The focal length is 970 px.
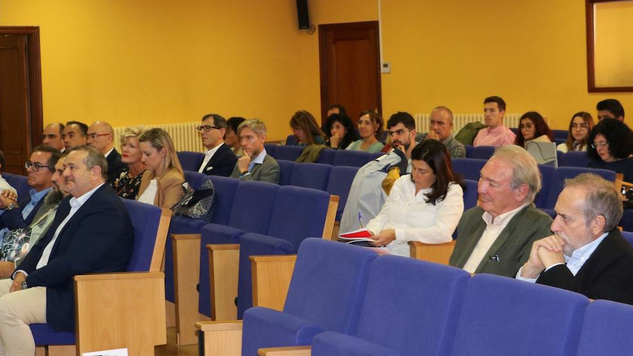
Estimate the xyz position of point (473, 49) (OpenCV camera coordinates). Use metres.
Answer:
(2.13, -1.74, 13.09)

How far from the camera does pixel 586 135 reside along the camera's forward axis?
29.3 ft

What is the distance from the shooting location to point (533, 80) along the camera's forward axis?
12.5 m

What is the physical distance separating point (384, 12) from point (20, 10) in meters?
5.02

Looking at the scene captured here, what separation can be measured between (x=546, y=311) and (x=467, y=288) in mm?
353

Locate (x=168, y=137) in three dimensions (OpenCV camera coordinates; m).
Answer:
(-0.97, -0.26, 6.38)

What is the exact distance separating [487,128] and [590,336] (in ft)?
24.5

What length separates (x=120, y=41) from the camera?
1320cm

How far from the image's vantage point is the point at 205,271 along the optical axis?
228 inches

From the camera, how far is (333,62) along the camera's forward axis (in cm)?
1486

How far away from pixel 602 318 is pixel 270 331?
4.18 ft

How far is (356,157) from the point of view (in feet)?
27.0

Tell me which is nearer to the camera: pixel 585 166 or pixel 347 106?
pixel 585 166

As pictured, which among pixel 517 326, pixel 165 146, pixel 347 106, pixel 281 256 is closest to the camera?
pixel 517 326

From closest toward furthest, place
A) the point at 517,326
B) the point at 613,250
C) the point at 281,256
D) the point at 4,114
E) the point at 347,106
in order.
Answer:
the point at 517,326, the point at 613,250, the point at 281,256, the point at 4,114, the point at 347,106

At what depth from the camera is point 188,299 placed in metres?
5.96

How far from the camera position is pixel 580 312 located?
2.46 metres

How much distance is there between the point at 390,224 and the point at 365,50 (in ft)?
30.7

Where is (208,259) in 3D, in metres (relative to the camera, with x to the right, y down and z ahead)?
(-0.62, 0.47, 5.60)

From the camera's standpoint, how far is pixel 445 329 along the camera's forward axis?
9.39ft

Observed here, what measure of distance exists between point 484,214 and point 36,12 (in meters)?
9.68

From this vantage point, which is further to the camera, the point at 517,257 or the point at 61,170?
the point at 61,170
